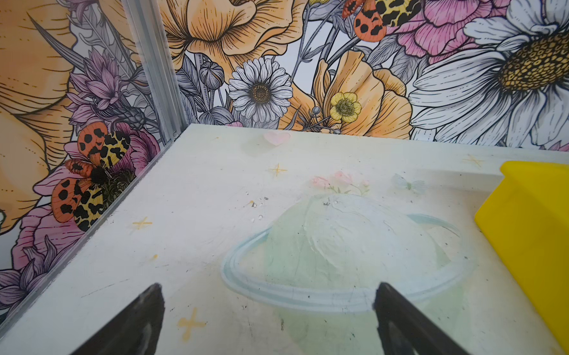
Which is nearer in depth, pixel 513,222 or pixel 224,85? Pixel 513,222
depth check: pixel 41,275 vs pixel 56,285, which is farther Pixel 41,275
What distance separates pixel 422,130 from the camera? Around 44.1 cm
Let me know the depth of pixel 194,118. Around 47.6 cm
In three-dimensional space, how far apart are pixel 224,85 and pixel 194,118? Around 10.7 cm
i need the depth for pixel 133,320 Around 7.1 cm
